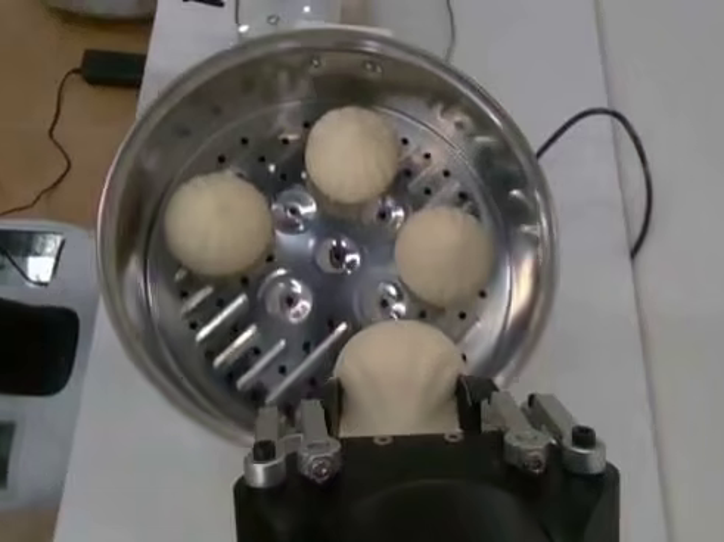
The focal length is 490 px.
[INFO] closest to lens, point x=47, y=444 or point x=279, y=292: point x=279, y=292
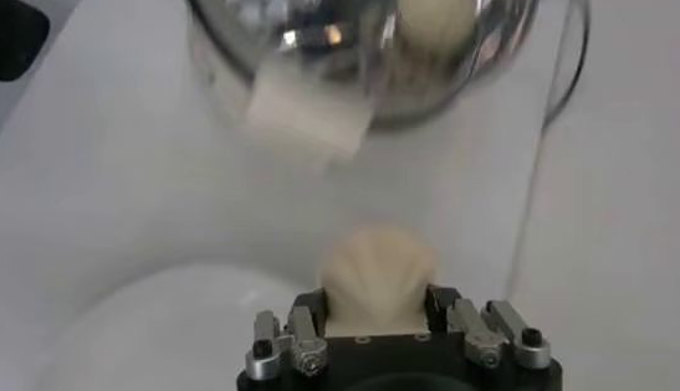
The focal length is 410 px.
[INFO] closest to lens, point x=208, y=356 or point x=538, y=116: point x=208, y=356
